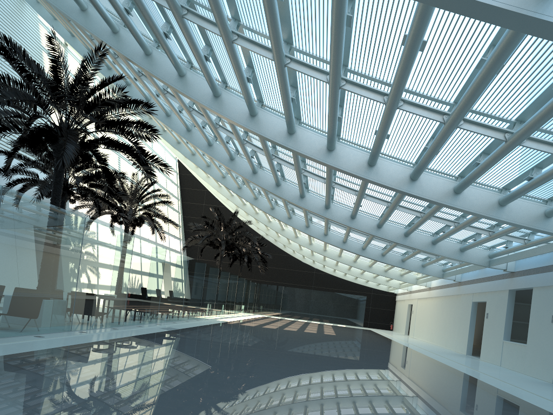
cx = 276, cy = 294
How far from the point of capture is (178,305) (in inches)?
735

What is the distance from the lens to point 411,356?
16203 millimetres

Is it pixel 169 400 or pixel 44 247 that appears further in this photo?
pixel 44 247

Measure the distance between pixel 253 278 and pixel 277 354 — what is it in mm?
30108

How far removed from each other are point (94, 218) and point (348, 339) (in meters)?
12.8

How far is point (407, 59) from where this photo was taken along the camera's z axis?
19.2 feet

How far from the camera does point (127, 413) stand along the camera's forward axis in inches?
186

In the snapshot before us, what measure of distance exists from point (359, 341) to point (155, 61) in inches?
563

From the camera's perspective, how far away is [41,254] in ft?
30.7

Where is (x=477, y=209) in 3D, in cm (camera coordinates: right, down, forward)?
(426, -182, 1001)

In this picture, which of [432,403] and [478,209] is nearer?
[432,403]

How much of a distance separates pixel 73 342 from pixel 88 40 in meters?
10.2

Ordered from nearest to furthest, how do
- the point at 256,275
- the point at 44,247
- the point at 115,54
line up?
the point at 44,247, the point at 115,54, the point at 256,275

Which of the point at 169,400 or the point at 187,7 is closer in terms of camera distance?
the point at 169,400

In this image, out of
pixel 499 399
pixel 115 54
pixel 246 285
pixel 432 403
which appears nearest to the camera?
pixel 432 403

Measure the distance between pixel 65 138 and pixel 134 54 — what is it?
2650 millimetres

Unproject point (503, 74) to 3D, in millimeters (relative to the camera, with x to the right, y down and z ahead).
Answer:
(2932, -2856, 6093)

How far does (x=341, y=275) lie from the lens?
4043 cm

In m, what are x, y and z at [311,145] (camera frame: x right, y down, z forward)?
(0.77, -3.31, 10.38)

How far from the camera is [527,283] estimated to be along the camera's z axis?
14.5m

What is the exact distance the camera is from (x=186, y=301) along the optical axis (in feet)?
64.6

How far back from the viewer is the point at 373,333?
102ft

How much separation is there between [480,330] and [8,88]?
29.4 m
